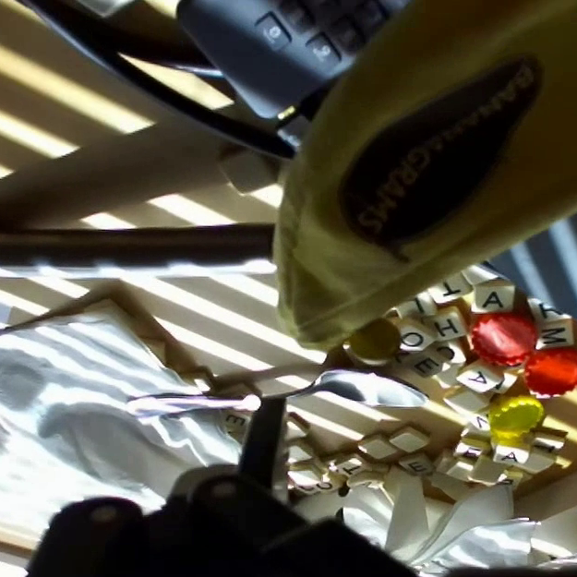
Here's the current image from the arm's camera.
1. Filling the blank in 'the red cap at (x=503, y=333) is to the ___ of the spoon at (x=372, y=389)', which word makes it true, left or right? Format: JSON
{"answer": "right"}
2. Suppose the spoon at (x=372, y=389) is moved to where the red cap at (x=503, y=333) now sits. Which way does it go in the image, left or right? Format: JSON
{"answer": "right"}
